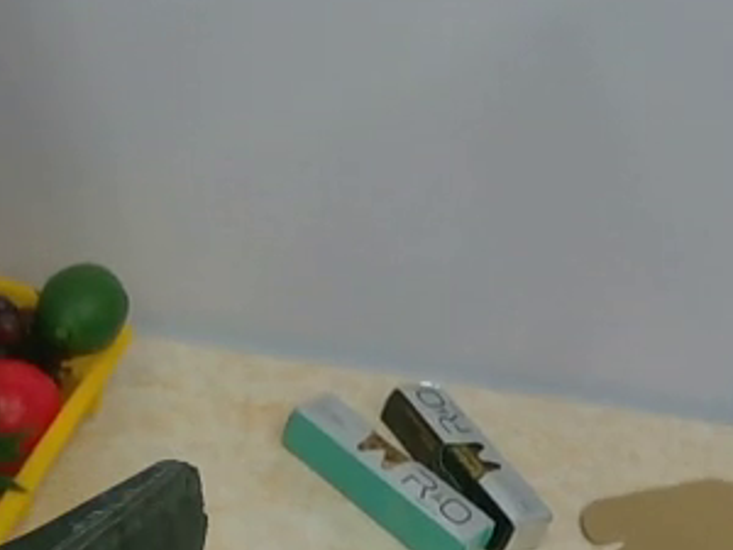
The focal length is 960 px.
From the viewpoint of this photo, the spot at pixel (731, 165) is 91.8 centimetres away.
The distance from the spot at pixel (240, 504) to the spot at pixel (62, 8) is 39.3 centimetres.
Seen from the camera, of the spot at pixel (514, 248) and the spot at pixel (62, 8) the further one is the spot at pixel (514, 248).
